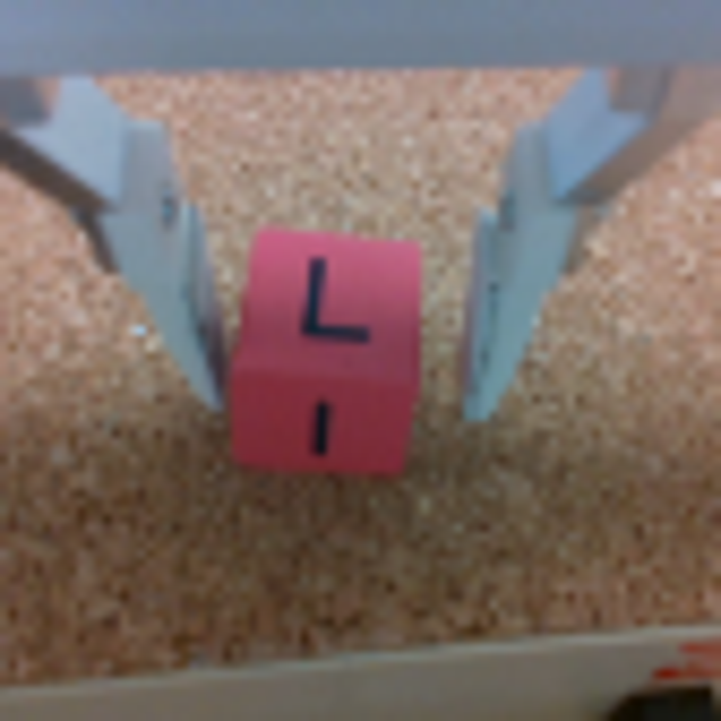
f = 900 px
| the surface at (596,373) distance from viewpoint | 20.8 centimetres |
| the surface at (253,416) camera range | 19.1 centimetres |
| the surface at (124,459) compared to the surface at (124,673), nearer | the surface at (124,673) |
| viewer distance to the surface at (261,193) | 23.7 centimetres |
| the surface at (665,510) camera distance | 18.8 centimetres |
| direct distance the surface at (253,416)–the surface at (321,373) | 2.1 centimetres |
